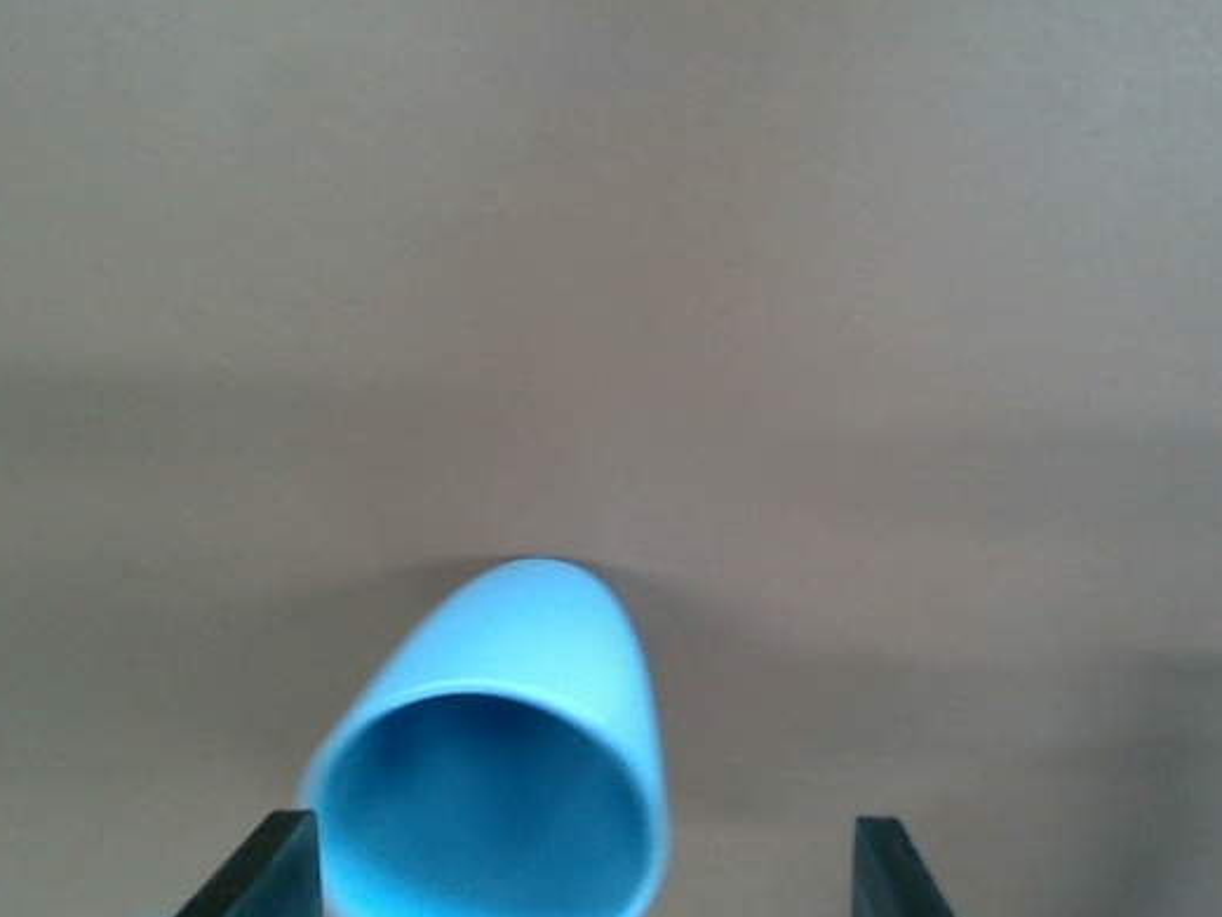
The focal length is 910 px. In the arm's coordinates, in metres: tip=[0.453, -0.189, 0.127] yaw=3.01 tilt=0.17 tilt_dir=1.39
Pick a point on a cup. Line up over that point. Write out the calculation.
Cup: pixel (485, 791)
Going straight down, the gripper lands at: (606, 710)
Error right in the image ≈ -0.039 m
Error up in the image ≈ -0.051 m
Image right, in the arm's axes = (cos(yaw), sin(yaw)) = (cos(3.01), sin(3.01)) = (-0.991, 0.131)
Image up, in the arm's axes = (-sin(yaw), cos(yaw)) = (-0.131, -0.991)
Move = error right × image right + error up × image up = -0.039 × (-0.991, 0.131) + (-0.051) × (-0.131, -0.991) = (0.045, 0.045) m
Goal = tip + move = (0.453, -0.189) + (0.045, 0.045) = (0.498, -0.144) m
Length of the move = √(0.045² + 0.045²) = 0.064 m
Lined up already (within 0.02 m)? 0.064 ≥ 0.02, so no
